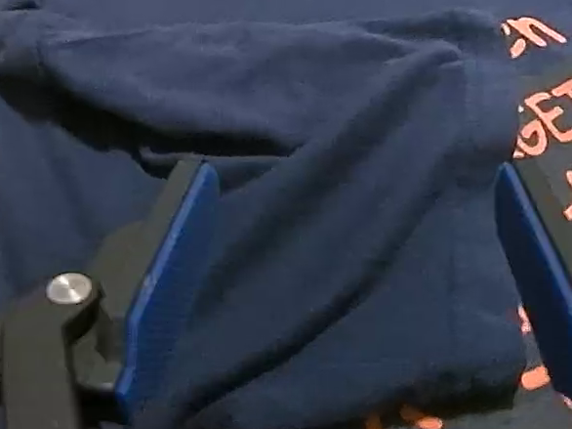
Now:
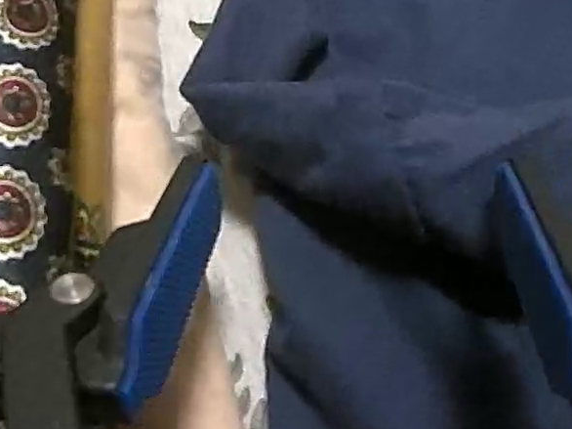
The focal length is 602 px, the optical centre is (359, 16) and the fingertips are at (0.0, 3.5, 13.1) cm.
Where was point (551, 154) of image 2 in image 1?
[142, 48]
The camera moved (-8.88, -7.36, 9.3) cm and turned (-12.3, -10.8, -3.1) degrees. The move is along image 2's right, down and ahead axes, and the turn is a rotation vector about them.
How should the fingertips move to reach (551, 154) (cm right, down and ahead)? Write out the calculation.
Match in image 1: (142, 48)
Lens distortion: too large to triangulate
Depth by eye ≈ 14.2 cm
Right of the camera ≈ 4.8 cm
Down from the camera ≈ 3.4 cm
From the fingertips = (right, down, depth) - fingertips = (4.8, 3.4, 14.2) - (0.0, 3.5, 13.1) = (4.8, -0.1, 1.1) cm
Between the fingers? maybe
